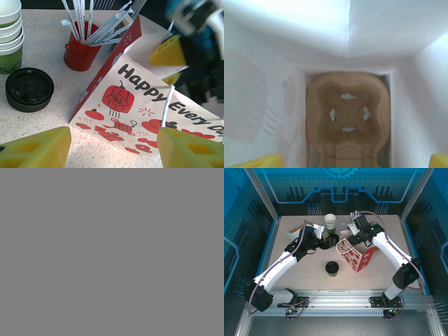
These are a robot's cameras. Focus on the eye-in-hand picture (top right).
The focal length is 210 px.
Current distance from fingertips to the brown pulp cup carrier at <348, 138>?
Answer: Distance is 178 millimetres.
